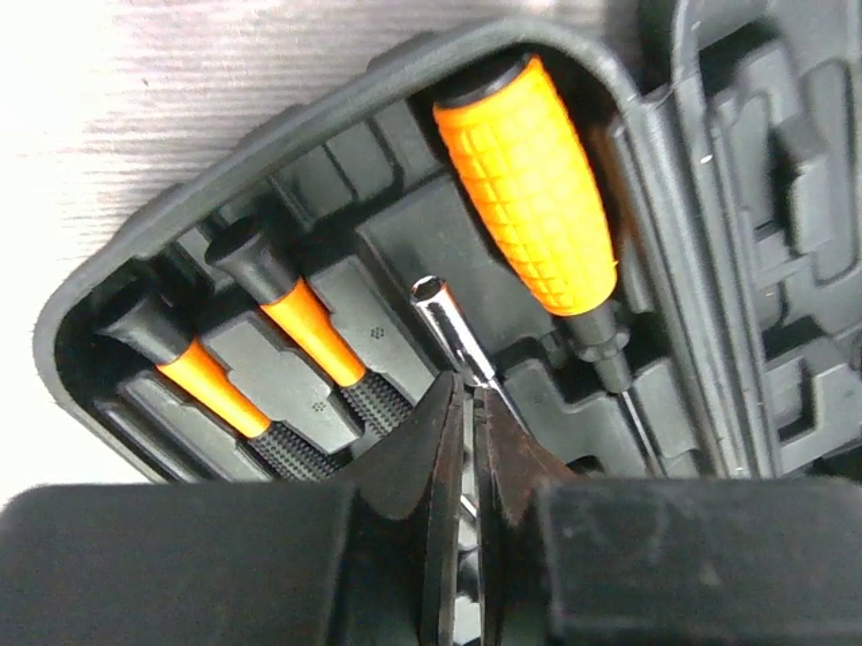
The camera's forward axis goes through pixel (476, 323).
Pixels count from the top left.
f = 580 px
Please state where the big orange handle is relative to the camera as three numbers (x, y, z) in cm, using axes x right, y down, z forward.
Answer: (1.0, -2.9, 12.4)
Tell me the x, y, z offset in cm from the gripper's fingertips to the long metal shaft, along camera axes x right, y down, z forward.
Answer: (-0.5, -2.0, -0.1)
